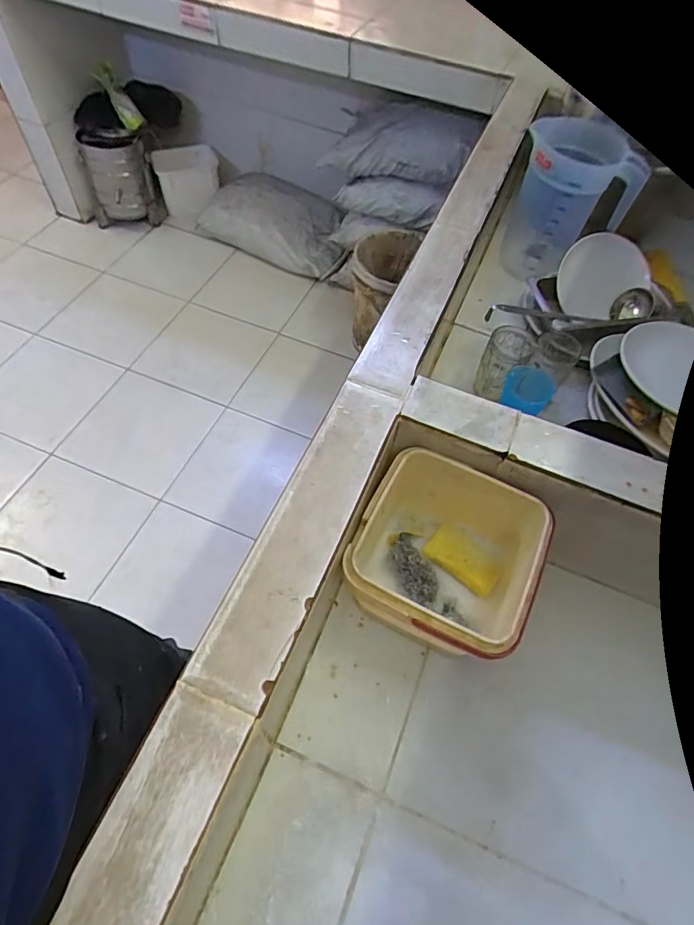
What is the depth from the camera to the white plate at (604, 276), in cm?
99.5
